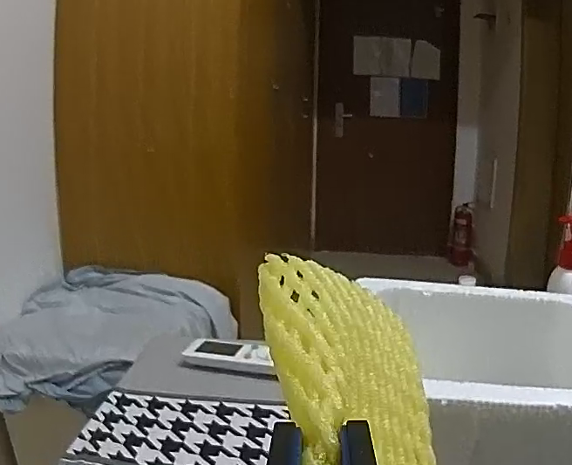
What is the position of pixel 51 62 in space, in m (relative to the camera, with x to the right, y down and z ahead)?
(-0.723, -0.541, 1.498)

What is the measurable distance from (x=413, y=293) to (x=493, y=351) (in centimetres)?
7.3

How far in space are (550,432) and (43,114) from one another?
161.1cm

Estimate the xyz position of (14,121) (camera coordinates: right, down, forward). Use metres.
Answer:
(-0.754, -0.325, 1.341)

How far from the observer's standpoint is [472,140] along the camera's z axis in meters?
3.840

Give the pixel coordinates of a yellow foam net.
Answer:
[358, 364]

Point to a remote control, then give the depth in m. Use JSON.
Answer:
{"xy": [228, 355], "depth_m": 0.601}

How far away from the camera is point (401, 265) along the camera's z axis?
3.764 metres

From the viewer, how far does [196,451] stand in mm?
435

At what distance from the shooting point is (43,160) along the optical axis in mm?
1503

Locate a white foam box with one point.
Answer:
(524, 381)

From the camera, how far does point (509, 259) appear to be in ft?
9.550

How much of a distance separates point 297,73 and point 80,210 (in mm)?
1651

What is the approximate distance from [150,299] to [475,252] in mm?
2839

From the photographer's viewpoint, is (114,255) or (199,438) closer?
(199,438)

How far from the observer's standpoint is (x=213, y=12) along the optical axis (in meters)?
1.437

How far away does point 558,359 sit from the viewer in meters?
0.339

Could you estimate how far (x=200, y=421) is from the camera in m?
0.486

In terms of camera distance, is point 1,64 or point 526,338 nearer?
point 526,338

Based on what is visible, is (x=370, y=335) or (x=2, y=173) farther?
(x=2, y=173)
